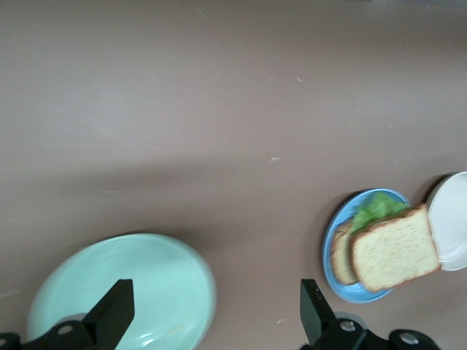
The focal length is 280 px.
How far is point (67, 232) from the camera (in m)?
0.30
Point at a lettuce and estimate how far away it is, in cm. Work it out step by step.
Pixel: (381, 205)
Opposite edges: (371, 197), (380, 218)
Size in pixels = √((380 - 371)² + (218 - 197)²) = 23 px
Physical size ≈ 3.8 cm
Distance from the camera = focal length × physical size / size in pixels = 280 × 3.8 / 23 = 46.3 cm
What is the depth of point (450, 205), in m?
0.55
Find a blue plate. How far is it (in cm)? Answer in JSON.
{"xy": [354, 293], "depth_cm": 47.7}
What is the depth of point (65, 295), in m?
0.30
